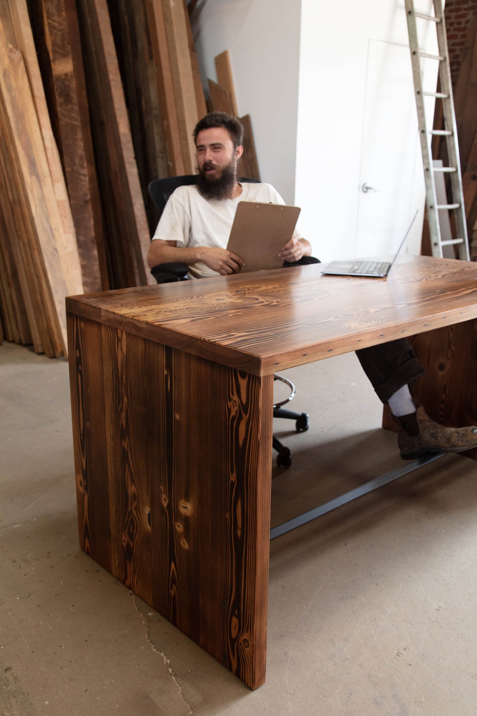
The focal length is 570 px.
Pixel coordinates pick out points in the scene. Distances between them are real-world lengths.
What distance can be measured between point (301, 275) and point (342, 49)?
2.79 m

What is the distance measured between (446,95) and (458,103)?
799 millimetres

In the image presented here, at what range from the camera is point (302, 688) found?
1.26 meters

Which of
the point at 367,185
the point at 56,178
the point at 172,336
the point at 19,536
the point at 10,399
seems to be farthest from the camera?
the point at 367,185

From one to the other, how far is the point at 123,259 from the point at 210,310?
3.05 meters

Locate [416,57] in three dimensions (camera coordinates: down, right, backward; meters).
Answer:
(-2.18, 1.29, -4.13)

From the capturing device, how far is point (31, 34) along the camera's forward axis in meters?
3.51

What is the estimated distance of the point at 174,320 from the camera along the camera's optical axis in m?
1.35

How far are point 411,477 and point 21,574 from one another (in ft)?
4.69

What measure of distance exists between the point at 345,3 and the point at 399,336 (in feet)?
11.9

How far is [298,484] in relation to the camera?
213 centimetres

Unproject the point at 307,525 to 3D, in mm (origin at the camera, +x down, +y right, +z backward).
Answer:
(558, 230, -1896)

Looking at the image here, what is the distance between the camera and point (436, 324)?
1479 millimetres

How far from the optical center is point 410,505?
6.61 feet

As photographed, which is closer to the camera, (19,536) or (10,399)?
(19,536)

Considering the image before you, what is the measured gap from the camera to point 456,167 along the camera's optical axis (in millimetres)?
4648

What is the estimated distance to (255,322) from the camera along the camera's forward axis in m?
1.36

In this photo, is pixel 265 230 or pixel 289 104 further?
pixel 289 104

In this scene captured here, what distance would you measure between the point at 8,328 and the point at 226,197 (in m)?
2.07

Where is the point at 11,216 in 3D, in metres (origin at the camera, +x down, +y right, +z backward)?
(-0.90, -1.44, -3.61)

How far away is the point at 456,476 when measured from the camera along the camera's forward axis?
2234mm

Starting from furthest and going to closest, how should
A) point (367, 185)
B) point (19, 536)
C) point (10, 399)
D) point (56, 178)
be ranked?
point (367, 185)
point (56, 178)
point (10, 399)
point (19, 536)

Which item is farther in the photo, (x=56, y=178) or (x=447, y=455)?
(x=56, y=178)
